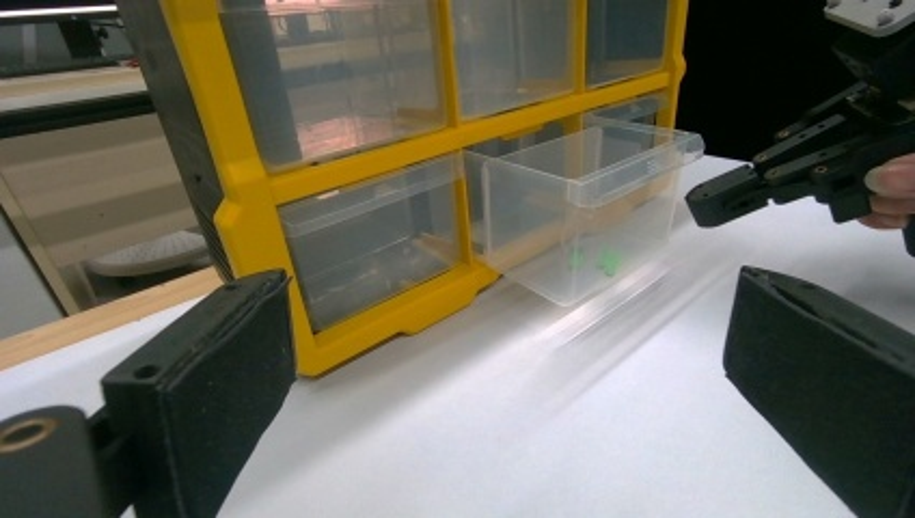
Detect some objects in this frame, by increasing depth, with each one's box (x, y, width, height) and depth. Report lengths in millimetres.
1. yellow drawer cabinet: [119, 0, 567, 376]; 240 mm
2. small green object: [568, 246, 17, 24]; 266 mm
3. small green object: [598, 248, 21, 28]; 292 mm

